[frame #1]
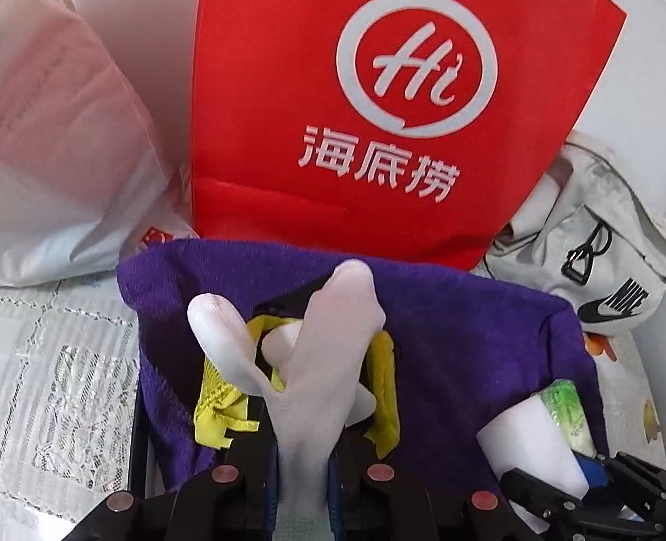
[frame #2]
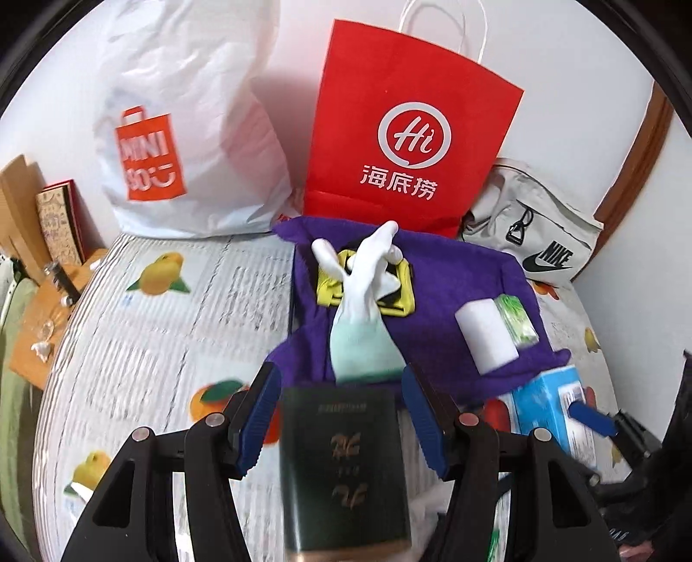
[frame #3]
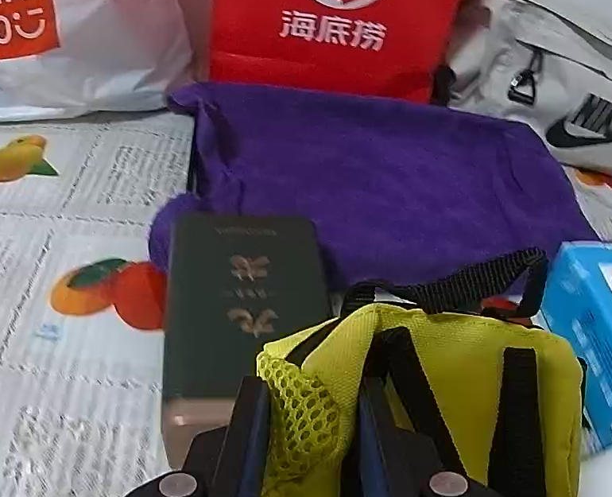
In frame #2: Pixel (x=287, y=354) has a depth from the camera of 199 millimeters.
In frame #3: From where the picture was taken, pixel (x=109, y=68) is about 373 millimeters away.
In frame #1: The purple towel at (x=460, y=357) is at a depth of 228 millimeters.
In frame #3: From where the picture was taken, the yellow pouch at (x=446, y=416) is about 131 millimeters away.
